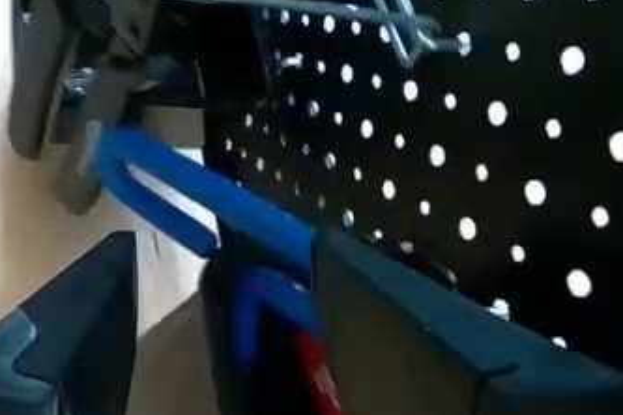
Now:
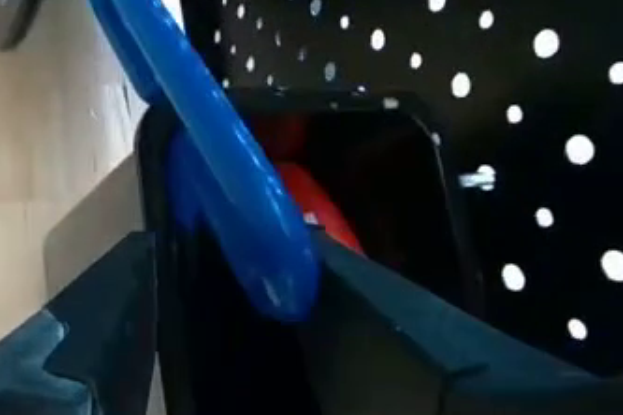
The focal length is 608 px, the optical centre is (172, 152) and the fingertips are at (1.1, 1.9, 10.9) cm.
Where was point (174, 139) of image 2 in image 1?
[239, 283]
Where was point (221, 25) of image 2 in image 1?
[242, 177]
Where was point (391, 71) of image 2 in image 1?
[404, 218]
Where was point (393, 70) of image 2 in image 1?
[405, 216]
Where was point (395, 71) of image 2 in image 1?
[407, 218]
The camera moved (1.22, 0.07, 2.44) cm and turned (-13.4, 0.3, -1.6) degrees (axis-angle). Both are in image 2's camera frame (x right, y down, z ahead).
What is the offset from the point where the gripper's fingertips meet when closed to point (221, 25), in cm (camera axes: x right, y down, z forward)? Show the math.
Same point in image 1: (242, 177)
Lens distortion: small
Corrected for the turn = (242, 177) rotated by (13.4, -0.3, 1.6) degrees = (241, 35)
Shift in x = 241 − 221 = 20 px
Pixels from centre = 241 − 172 = 69 px
Depth = (focal length × move right − pixels from centre × move ahead) ÷ shift = (608 × 1.22 − 69 × 2.44) ÷ 20 = (741.76 − 168.36) ÷ 20 = 573.4 ÷ 20 = 28.7 cm
Right of the camera = (x − centre x) × depth ÷ focal length = (221 − 172) × 28.7 ÷ 608 = 2.3 cm
Down from the camera = (y − centre y) × depth ÷ focal length = (25 − 152) × 28.7 ÷ 608 = -6.0 cm
Offset = (right, down, depth) − fingertips = (2.3, -6.0, 28.7) − (1.1, 1.9, 10.9) = (1.2, -7.9, 17.8) cm
Between the fingers? no
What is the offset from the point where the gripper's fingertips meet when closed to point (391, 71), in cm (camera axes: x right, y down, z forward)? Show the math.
Same point in image 1: (404, 218)
Lens distortion: small
Corrected for the turn = (404, 218) rotated by (13.4, -0.3, 1.6) degrees = (401, 82)
Shift in y = 82 − 71 = 11 px
Pixels from centre = 82 − 152 = -70 px
Depth = (focal length × move down − pixels from centre × move ahead) ÷ shift = (608 × 0.07 − (-70) × 2.44) ÷ 11 = (42.56 − (-170.8)) ÷ 11 = 213.36 ÷ 11 = 19.4 cm
Right of the camera = (x − centre x) × depth ÷ focal length = (391 − 172) × 19.4 ÷ 608 = 7.0 cm
Down from the camera = (y − centre y) × depth ÷ focal length = (71 − 152) × 19.4 ÷ 608 = -2.6 cm
Offset = (right, down, depth) − fingertips = (7.0, -2.6, 19.4) − (1.1, 1.9, 10.9) = (5.9, -4.5, 8.5) cm
Between the fingers? no
